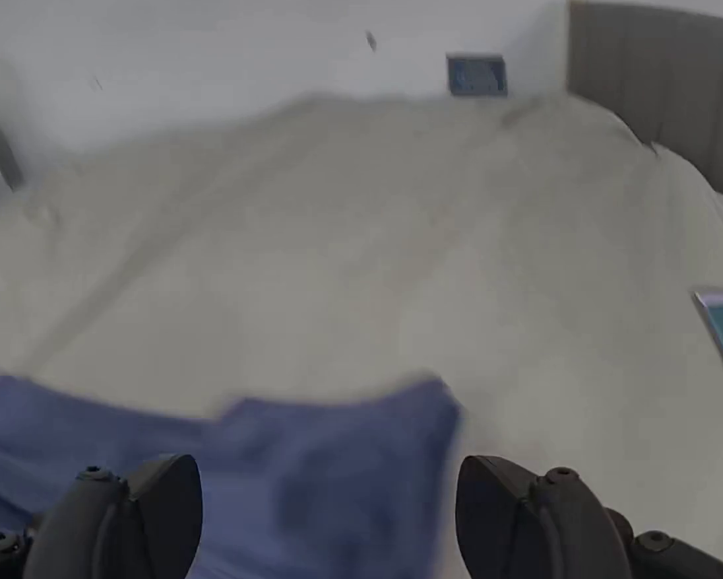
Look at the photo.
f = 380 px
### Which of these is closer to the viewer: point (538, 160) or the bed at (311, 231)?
the bed at (311, 231)

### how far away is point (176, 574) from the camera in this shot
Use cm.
around 7.4 cm

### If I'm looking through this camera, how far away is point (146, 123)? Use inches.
around 43.1 in

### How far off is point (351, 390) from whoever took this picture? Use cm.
around 28.4 cm

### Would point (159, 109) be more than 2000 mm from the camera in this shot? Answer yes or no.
no

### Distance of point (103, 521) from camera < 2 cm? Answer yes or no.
no

